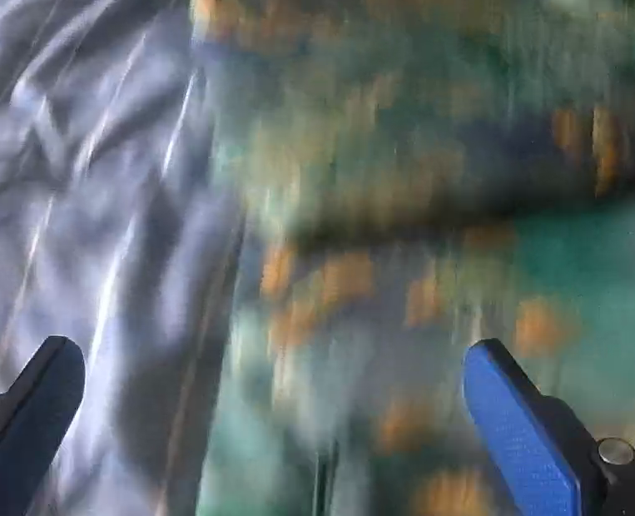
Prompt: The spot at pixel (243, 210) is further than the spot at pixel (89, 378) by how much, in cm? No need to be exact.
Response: 4 cm

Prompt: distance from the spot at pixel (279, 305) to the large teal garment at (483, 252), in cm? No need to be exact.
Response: 8 cm

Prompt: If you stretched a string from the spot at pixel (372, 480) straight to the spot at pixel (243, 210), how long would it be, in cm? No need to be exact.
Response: 12 cm

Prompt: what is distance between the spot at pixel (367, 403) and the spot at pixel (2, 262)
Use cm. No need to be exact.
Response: 18 cm

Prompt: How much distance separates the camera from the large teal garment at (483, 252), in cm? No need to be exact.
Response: 20 cm

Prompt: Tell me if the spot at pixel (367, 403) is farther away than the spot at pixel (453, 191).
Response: no

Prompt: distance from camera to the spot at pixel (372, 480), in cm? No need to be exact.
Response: 15 cm

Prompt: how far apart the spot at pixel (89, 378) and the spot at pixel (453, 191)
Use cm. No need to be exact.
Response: 16 cm

